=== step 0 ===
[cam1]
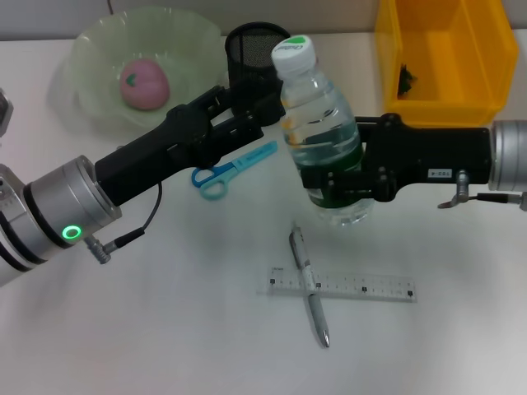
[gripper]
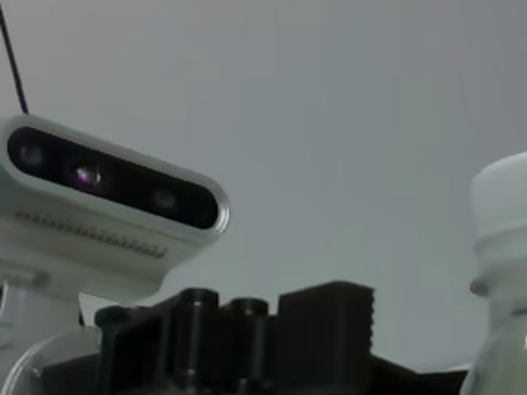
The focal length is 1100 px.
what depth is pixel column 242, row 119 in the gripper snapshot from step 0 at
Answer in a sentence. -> Relative to the camera, pixel column 242, row 119 in the gripper snapshot from step 0 sits at a depth of 32.1 inches.
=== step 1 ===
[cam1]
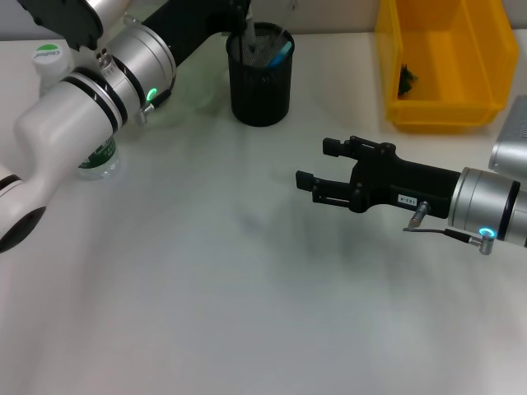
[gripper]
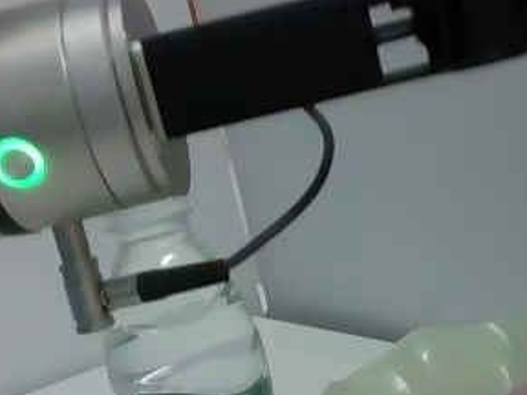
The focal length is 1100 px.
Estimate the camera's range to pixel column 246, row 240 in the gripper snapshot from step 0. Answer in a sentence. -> The camera depth at pixel column 246, row 240 in the gripper snapshot from step 0 is 32.6 inches.
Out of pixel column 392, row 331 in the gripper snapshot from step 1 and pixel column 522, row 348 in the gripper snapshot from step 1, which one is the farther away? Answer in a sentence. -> Of pixel column 392, row 331 in the gripper snapshot from step 1 and pixel column 522, row 348 in the gripper snapshot from step 1, the camera is farther from pixel column 392, row 331 in the gripper snapshot from step 1.
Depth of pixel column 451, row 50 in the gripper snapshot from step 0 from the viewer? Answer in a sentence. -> From where the picture was taken, pixel column 451, row 50 in the gripper snapshot from step 0 is about 33.1 inches away.
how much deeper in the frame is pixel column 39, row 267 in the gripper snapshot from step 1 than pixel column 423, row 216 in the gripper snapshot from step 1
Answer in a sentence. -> The distance from the camera to pixel column 39, row 267 in the gripper snapshot from step 1 exceeds that to pixel column 423, row 216 in the gripper snapshot from step 1 by 5.5 inches.
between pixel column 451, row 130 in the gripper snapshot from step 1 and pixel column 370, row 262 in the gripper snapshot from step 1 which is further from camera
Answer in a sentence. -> Of pixel column 451, row 130 in the gripper snapshot from step 1 and pixel column 370, row 262 in the gripper snapshot from step 1, the one sitting further away is pixel column 370, row 262 in the gripper snapshot from step 1.
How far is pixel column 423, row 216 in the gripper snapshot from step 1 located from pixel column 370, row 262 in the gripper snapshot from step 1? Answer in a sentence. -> The estimated distance from pixel column 370, row 262 in the gripper snapshot from step 1 to pixel column 423, row 216 in the gripper snapshot from step 1 is 3.1 inches.
